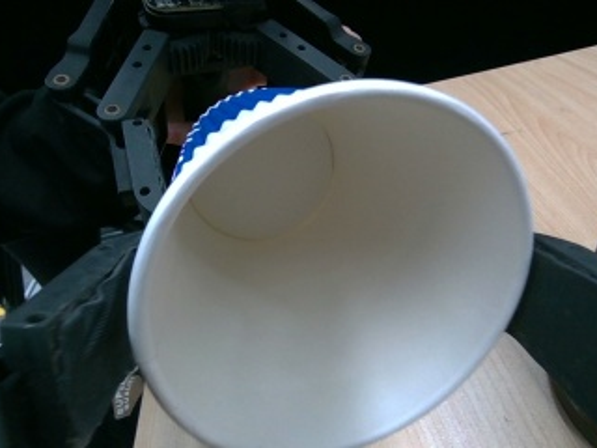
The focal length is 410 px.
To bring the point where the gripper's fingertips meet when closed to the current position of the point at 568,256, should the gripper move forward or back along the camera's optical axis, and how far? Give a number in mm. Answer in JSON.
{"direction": "back", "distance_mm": 38}

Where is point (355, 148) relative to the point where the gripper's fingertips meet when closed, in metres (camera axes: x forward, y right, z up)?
(0.003, 0.008, 0.028)

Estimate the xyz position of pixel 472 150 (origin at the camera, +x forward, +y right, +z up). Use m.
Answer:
(0.083, 0.036, 0.015)

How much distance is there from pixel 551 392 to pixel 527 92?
1.160 ft

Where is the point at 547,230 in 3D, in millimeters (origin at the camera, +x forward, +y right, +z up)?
(281, 173, -5)

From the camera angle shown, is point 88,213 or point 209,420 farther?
point 88,213

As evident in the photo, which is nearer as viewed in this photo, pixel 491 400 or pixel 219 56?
pixel 219 56

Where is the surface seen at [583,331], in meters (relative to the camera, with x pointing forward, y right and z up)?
(0.070, 0.049, -0.019)

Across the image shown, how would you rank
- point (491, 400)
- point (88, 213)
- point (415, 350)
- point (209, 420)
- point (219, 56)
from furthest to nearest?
point (88, 213)
point (491, 400)
point (219, 56)
point (415, 350)
point (209, 420)

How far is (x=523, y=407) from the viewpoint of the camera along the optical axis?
7.70 inches

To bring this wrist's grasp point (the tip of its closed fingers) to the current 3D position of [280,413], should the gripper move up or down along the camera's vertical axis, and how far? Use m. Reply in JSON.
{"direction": "down", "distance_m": 0.039}

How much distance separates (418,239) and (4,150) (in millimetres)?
305

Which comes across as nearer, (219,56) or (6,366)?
(6,366)

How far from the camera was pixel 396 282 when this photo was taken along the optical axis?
112 millimetres

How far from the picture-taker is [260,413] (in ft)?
0.307

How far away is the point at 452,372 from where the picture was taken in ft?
0.319

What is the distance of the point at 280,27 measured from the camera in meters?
0.166

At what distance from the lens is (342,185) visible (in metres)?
0.127

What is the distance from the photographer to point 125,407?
0.944 ft

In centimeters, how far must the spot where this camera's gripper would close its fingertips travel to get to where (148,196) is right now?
5.2

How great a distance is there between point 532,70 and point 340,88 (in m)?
0.522

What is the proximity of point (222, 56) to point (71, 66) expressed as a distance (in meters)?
0.059

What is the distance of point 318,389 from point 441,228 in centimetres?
5.1

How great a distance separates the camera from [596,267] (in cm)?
7.1

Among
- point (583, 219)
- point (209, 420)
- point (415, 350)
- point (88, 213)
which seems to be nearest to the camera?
point (209, 420)

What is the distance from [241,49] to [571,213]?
0.259 metres

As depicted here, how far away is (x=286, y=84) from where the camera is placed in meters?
0.166
